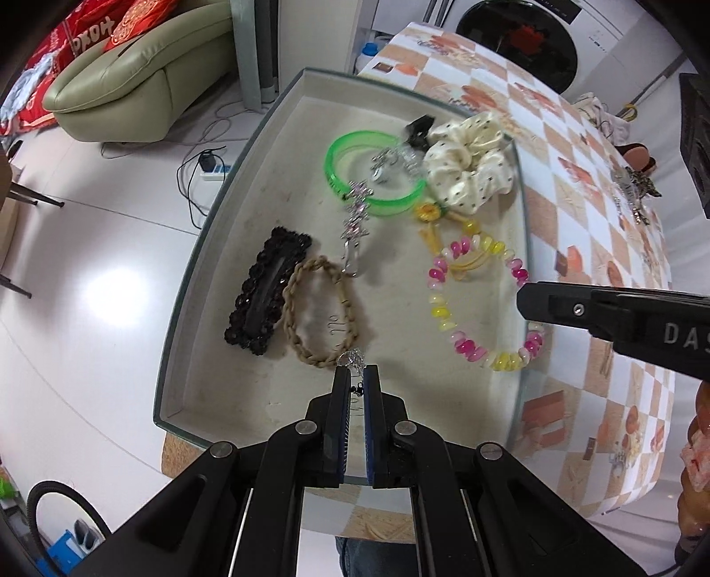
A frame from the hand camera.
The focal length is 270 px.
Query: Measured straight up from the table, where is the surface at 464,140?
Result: Its height is 2.6cm.
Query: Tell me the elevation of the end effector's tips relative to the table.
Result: The tips are 3.2cm up.
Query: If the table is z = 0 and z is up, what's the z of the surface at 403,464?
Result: It's 9.0cm up.
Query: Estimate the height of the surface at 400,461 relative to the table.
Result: It's 9.0cm up.
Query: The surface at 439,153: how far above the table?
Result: Its height is 2.3cm.
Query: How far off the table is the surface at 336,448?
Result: Its height is 8.4cm.
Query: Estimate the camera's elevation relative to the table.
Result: The camera is at 16.4cm.
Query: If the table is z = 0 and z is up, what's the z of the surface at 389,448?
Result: Its height is 8.5cm.
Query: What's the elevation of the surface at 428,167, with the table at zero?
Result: Its height is 1.6cm.
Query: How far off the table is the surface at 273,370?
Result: Its height is 0.0cm.
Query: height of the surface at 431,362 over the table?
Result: It's 0.0cm up.
